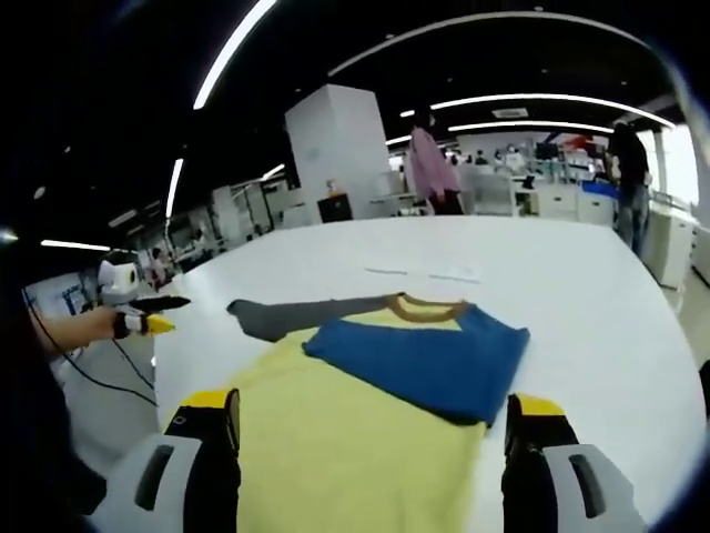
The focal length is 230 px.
How far back from the lens is the point at (568, 313)?
=> Approx. 26.0 cm.
Is the point at (525, 232) at a shallower depth than the point at (249, 249)? (yes/no)
=> Yes.
The point at (469, 222) — depth?
=> Approx. 78.0 cm.
Nearer to camera: the point at (203, 220), or the point at (288, 298)?
=> The point at (288, 298).
How long would a straight line from the point at (568, 313) to the point at (182, 244) be?
=> Approx. 562.0 cm.
